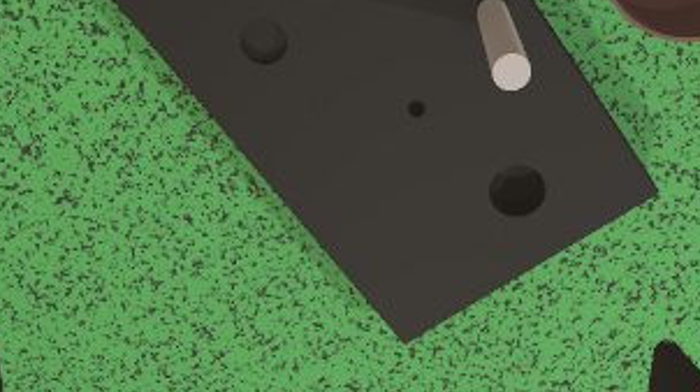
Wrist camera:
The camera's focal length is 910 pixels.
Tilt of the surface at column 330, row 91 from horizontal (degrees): 0 degrees
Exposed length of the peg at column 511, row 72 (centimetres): 5.2 centimeters
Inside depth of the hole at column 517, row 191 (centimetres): 1.0 centimeters
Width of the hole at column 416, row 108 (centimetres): 0.5 centimeters
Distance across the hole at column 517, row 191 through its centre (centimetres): 1.6 centimeters
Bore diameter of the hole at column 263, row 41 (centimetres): 1.2 centimeters
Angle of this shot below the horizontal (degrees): 65 degrees
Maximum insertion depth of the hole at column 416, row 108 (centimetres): 0.4 centimeters
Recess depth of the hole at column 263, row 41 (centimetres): 0.3 centimeters
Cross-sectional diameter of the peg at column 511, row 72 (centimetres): 0.8 centimeters
